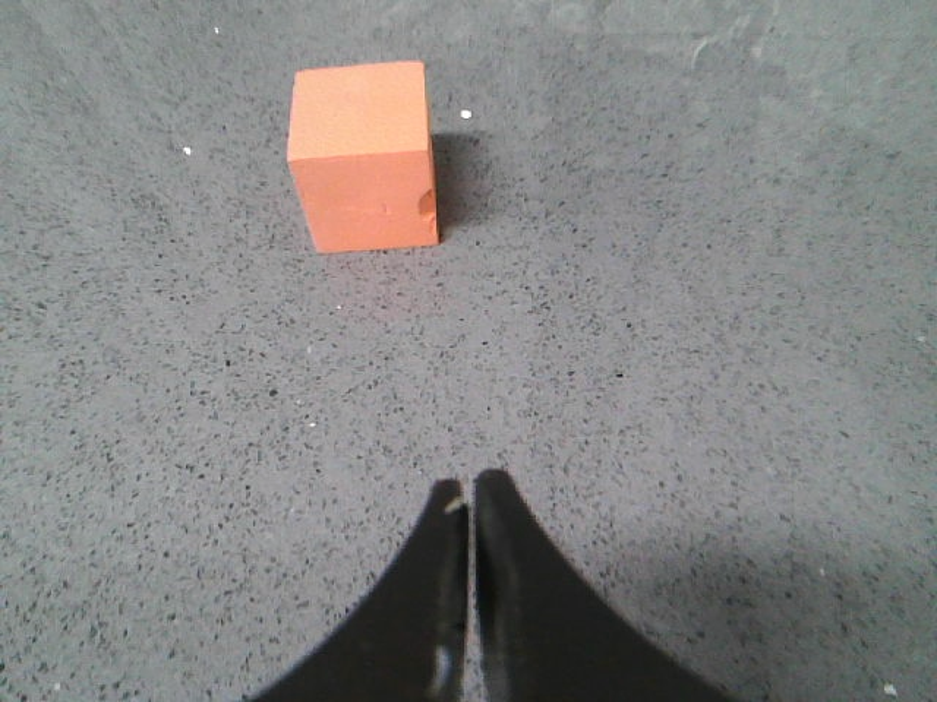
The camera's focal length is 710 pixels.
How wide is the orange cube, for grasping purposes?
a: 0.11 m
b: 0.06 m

b: 0.06 m

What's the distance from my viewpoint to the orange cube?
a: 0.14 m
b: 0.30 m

b: 0.30 m

